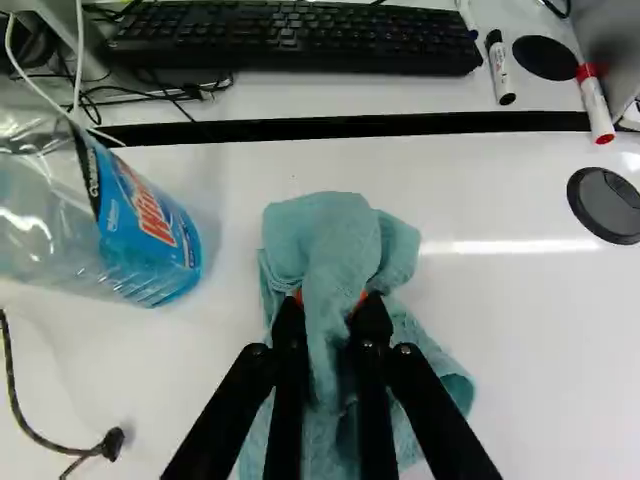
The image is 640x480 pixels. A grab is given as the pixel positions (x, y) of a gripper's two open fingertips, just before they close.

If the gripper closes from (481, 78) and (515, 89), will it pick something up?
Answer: Yes

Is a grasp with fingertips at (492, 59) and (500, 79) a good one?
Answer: No

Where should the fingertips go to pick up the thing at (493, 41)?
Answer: [[478, 65], [512, 67]]

